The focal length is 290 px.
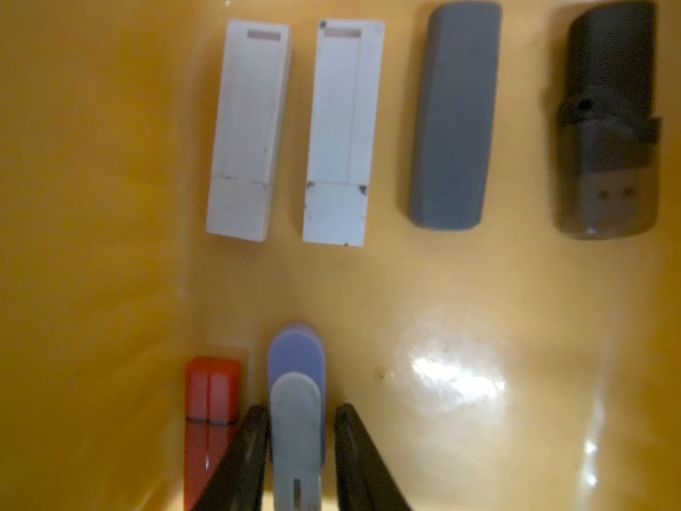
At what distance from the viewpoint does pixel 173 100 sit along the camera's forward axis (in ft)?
0.259

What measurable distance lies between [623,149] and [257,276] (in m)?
0.102

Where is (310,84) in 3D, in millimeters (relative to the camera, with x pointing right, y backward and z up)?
(-9, -85, 48)

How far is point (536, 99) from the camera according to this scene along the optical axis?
8.7cm

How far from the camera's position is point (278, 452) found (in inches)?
3.22

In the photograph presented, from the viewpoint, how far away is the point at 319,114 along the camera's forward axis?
0.080m

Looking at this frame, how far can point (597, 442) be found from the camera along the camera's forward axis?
0.097 metres

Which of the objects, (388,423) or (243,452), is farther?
(388,423)

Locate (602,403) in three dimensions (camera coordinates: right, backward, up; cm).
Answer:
(7.8, -9.7, -4.2)

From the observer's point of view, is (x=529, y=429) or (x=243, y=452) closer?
(x=243, y=452)

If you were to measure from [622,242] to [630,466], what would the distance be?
0.200 feet

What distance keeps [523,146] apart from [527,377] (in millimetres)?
65

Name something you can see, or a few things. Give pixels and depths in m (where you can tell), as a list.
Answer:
- storage box (42, 220)
- blue usb flash drive (296, 354): 0.081 m
- red drive (213, 389): 0.087 m

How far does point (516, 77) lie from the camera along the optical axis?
0.087 m

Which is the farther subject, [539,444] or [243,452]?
[539,444]

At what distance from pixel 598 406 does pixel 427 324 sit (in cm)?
5.6

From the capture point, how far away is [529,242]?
3.59 inches

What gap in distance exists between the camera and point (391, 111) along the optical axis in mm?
86
